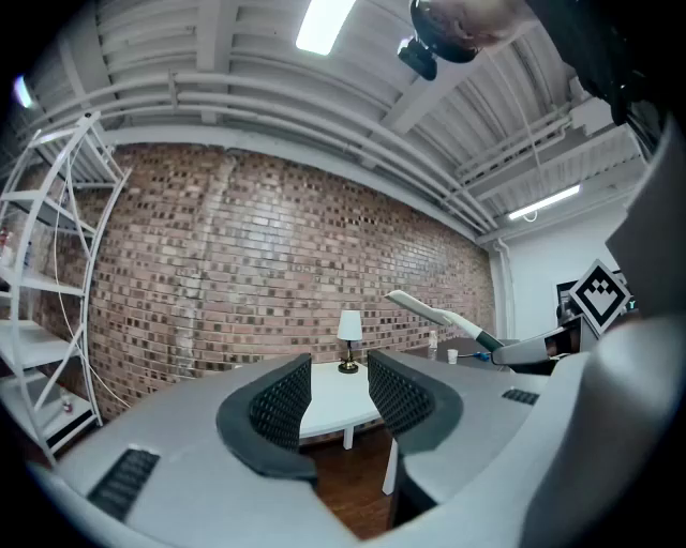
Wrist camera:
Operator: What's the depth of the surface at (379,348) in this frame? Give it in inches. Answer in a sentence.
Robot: From the viewpoint of this photo, the surface at (379,348) is 49.3 inches away.
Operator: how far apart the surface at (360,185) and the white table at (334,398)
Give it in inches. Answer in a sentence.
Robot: The surface at (360,185) and the white table at (334,398) sit about 68.2 inches from each other.
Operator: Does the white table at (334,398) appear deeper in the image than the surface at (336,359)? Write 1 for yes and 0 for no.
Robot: 0
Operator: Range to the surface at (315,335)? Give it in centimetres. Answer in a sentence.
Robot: The surface at (315,335) has a depth from the camera of 104.9 centimetres.
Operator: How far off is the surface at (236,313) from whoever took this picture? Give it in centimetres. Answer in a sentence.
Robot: The camera sees the surface at (236,313) at a depth of 85.9 centimetres.
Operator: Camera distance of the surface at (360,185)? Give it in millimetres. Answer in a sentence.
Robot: In camera coordinates, the surface at (360,185) has a depth of 1533 millimetres.
